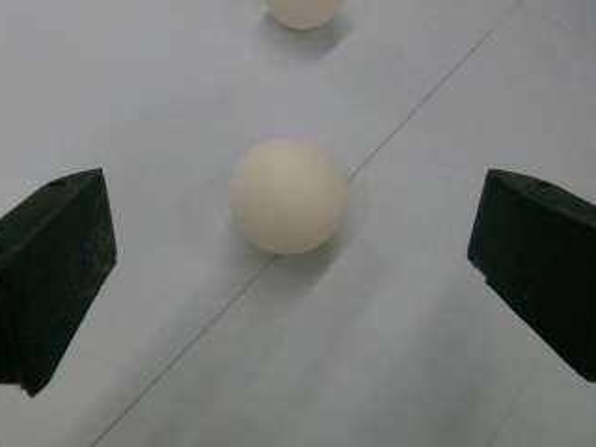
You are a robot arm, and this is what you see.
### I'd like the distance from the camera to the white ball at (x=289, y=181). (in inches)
4.9 inches, roughly.

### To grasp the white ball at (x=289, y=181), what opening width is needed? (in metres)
My estimate is 0.037 metres.

